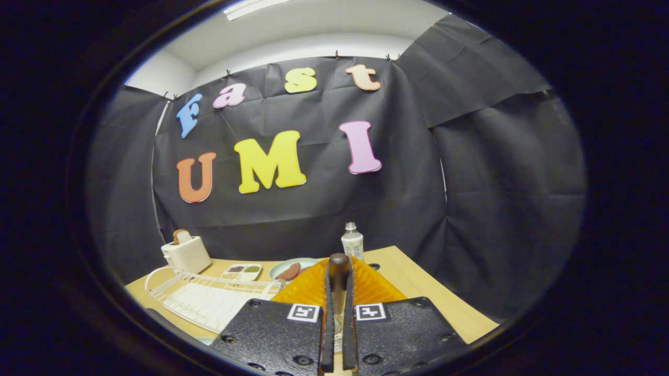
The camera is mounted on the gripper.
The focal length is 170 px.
what is distance between the white bottle located at (353, 242) and the orange ribbed plate located at (309, 287)
Reply in plain English.
I get 35.9 cm.
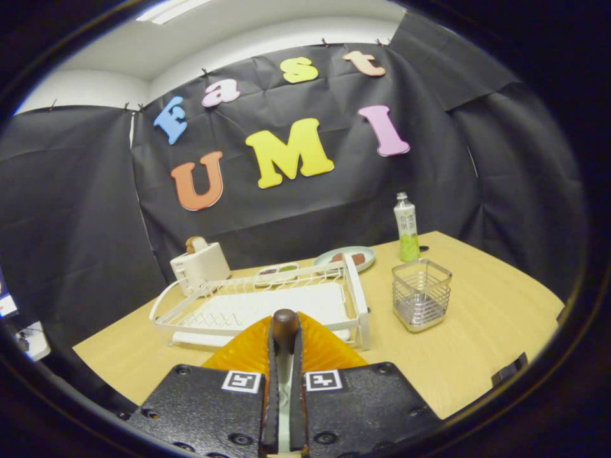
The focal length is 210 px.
what is distance between point (266, 281) and point (259, 107)
Reply in plain English.
I get 89.2 cm.
